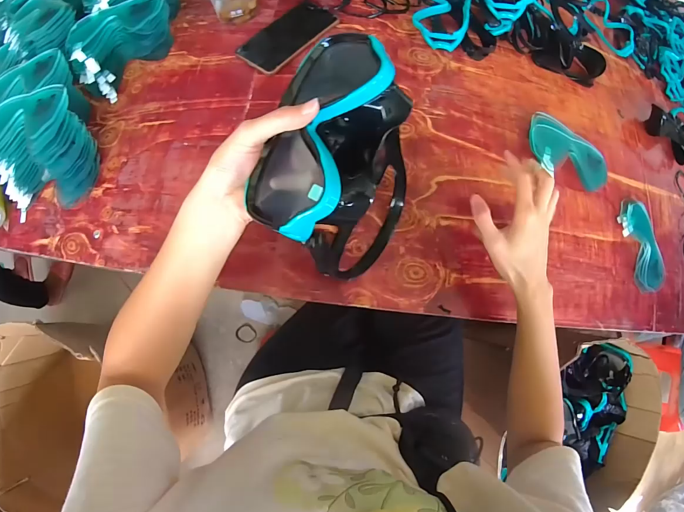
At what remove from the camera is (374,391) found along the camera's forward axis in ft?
1.47

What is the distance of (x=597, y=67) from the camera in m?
0.48

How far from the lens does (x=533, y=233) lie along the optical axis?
347mm

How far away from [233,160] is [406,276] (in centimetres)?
24.8

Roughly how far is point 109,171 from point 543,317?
56.9 centimetres

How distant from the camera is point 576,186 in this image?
46.7 centimetres

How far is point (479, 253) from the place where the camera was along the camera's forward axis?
436 millimetres

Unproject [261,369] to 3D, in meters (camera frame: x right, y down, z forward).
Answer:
(-0.126, 0.180, 0.543)

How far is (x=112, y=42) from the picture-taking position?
370 millimetres

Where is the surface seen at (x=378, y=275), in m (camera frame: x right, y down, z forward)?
(0.042, 0.022, 0.419)

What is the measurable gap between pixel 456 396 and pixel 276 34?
2.245 feet

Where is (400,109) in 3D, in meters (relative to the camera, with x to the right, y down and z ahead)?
(0.044, -0.109, 0.249)

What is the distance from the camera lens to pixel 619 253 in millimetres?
463

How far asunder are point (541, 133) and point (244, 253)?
1.434 ft

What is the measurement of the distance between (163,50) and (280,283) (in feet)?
1.25

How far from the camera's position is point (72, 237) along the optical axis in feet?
1.26

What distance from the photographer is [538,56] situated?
0.49m
